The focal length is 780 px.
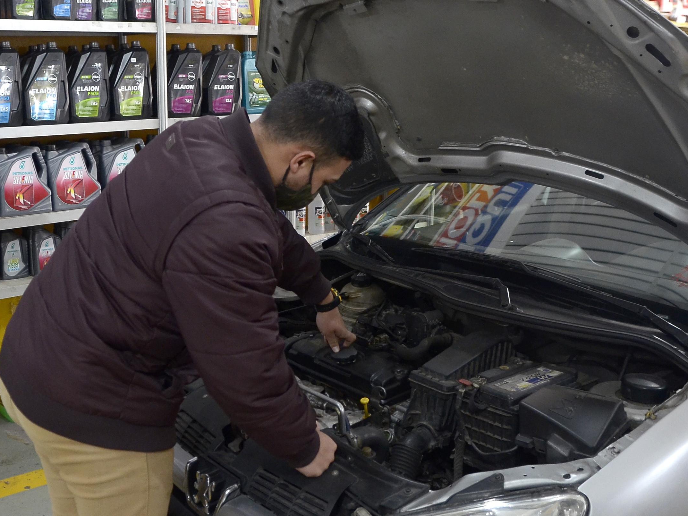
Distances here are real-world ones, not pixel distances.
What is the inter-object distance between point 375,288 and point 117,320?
1220mm

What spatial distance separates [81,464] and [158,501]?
0.74 feet

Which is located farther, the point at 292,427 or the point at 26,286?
the point at 26,286

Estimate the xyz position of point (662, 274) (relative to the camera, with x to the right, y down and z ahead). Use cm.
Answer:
(93, 5, 230)

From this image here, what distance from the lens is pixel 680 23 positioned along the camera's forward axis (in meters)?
5.52

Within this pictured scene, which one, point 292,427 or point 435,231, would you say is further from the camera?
point 435,231

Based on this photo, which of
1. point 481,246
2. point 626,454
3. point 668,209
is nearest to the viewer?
point 626,454

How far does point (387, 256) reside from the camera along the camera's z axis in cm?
282

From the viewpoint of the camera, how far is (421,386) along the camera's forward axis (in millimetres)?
2184

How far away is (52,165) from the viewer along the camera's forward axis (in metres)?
3.82

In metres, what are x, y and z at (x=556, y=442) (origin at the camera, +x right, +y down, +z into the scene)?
(0.50, 0.43, 1.85)

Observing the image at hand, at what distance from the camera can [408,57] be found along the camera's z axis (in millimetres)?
2248

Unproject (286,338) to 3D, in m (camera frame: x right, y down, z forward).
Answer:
(-0.20, 0.28, 2.73)

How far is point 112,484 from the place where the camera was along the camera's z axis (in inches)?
73.4

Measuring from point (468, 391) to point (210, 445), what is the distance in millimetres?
713

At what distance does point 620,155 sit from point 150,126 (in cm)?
269

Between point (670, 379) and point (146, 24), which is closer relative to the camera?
point (670, 379)

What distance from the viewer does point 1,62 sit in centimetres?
355

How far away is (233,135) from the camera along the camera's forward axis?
1.79m

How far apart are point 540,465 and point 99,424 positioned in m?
1.00

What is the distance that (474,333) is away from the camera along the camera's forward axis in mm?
2438

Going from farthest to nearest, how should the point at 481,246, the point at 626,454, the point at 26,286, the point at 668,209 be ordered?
the point at 26,286, the point at 481,246, the point at 668,209, the point at 626,454

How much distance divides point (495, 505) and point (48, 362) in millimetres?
1044
